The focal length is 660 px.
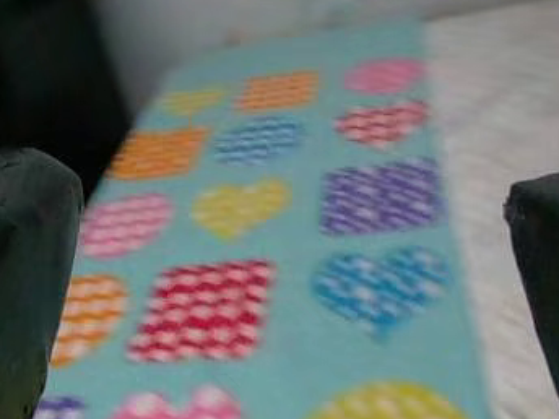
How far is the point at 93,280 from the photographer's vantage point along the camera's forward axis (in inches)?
29.71

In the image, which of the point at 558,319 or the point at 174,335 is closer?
the point at 558,319

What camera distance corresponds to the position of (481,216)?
2.296 ft

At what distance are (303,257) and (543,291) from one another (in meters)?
0.610

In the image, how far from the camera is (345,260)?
68.6 cm

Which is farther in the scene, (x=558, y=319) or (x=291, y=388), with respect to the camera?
(x=291, y=388)

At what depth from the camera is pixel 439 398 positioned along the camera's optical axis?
0.526 meters

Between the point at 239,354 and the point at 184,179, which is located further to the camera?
the point at 184,179

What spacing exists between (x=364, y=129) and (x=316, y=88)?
0.171 metres

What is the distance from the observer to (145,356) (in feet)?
2.086

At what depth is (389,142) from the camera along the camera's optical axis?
862 millimetres

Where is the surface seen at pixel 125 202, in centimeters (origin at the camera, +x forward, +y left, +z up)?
(88.0, 20.7, 1.0)

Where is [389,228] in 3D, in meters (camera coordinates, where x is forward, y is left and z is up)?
(0.716, -0.117, -0.019)

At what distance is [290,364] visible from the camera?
1.932 ft

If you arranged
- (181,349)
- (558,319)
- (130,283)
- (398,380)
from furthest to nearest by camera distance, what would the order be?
1. (130,283)
2. (181,349)
3. (398,380)
4. (558,319)

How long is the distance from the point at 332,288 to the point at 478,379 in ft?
0.561

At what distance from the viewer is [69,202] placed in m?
0.093

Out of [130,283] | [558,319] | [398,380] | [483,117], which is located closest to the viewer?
[558,319]

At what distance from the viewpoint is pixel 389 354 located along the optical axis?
1.880 ft

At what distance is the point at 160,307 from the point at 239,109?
1.441 ft

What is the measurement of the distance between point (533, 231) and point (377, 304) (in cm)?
53.7

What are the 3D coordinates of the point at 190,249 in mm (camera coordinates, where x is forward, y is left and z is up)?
(764, 103, -45)

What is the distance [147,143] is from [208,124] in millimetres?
100
